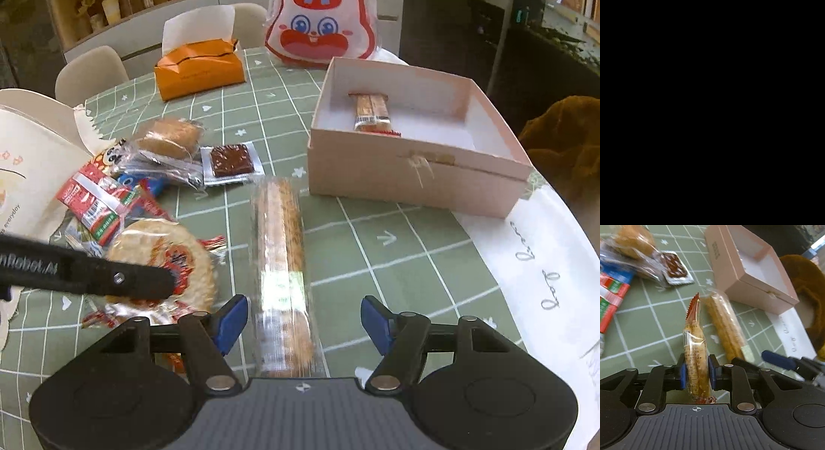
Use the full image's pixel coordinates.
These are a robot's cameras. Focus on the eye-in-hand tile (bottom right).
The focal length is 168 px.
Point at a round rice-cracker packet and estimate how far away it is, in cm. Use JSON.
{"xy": [694, 347], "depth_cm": 13.1}
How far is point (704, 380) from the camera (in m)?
0.12
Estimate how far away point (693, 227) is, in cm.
36.4
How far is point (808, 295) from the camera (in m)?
0.64
